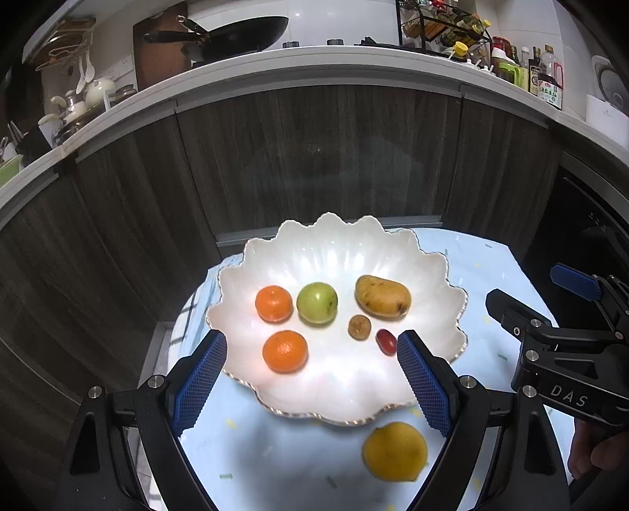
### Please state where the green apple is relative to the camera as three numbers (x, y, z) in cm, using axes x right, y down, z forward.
(0.7, 3.7, 26.8)

